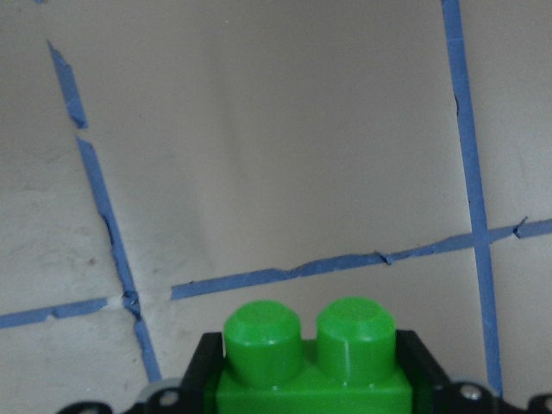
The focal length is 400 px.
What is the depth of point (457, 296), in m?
0.272
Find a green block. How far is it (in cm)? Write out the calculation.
Pixel: (346, 371)
Edge pixels: (226, 355), (394, 355)
Span in pixels = 394 - 226 = 168 px
Actual span ≈ 5.3 cm
Distance = focal length · actual span / span in pixels = 400 · 5.3 / 168 = 12.6 cm
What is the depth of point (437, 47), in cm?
24.1
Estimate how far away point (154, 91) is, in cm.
24.9
